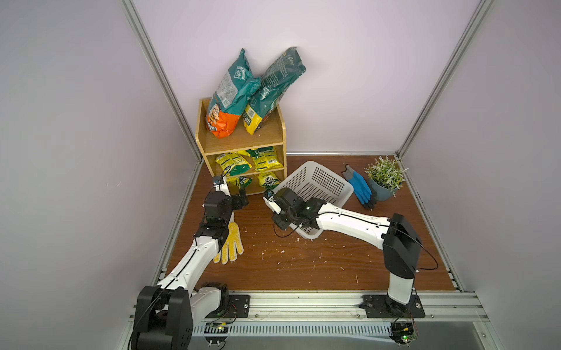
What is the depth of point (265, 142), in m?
0.837
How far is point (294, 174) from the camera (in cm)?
99.2
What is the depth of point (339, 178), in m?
1.000
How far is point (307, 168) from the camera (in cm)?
104.1
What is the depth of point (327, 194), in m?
1.053
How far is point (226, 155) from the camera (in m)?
0.949
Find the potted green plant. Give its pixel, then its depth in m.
(386, 177), 0.914 m
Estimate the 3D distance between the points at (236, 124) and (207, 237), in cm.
43.7
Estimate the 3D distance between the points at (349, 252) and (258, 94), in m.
0.717
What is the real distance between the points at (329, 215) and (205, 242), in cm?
34.3
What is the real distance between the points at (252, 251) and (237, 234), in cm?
10.1
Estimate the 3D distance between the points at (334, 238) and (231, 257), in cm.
43.7
